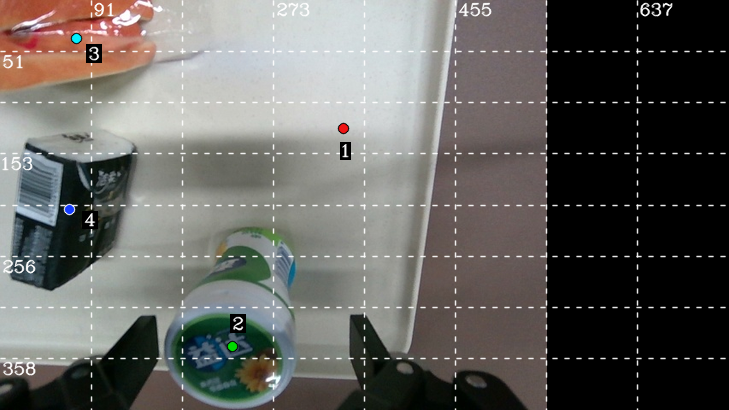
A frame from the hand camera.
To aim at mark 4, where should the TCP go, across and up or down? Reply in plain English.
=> Needs 0.087 m to the left and 0.051 m up to point at mark 4.
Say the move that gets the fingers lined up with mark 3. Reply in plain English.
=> Roughly 0.072 m to the left and 0.123 m up.
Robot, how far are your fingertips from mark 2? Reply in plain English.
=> Something like 0.028 m.
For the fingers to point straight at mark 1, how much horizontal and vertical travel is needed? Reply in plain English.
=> Go 0.046 m to the right and 0.092 m up.
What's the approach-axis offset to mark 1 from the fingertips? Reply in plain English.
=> About 0.038 m along the axis.
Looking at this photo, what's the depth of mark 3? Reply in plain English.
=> 0.132 m.
